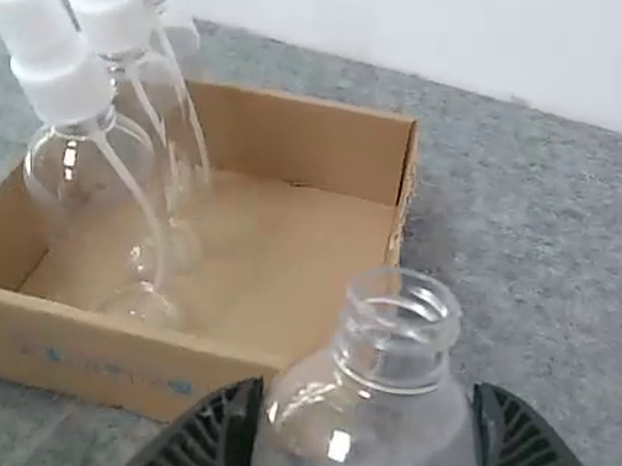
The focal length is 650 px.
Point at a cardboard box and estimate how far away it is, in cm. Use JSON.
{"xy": [324, 166], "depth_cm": 37.5}
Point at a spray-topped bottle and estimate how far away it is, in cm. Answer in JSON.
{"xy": [92, 183], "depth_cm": 23.3}
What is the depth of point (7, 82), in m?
0.439
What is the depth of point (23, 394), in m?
0.279
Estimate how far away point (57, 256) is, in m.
0.322
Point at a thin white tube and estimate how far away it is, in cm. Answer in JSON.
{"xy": [96, 134], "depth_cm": 21.6}
